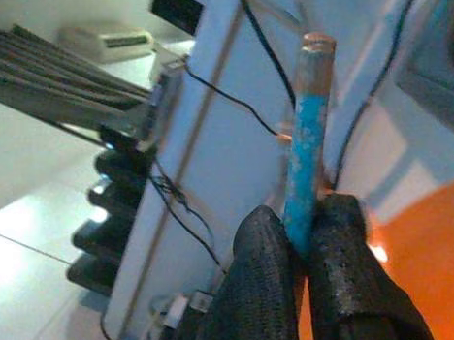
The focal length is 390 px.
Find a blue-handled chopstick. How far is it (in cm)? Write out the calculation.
Position in the image: (301, 158)
Edge pixels: (295, 250), (319, 34)
Size in pixels = √((319 − 295)² + (250 − 34)²) = 217 px
Physical size ≈ 4.8 cm
Distance = focal length × physical size ÷ size in pixels = 390 × 4.8 ÷ 217 = 8.6 cm
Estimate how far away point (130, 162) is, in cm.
62.0
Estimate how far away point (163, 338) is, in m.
0.604
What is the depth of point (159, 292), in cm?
67.3
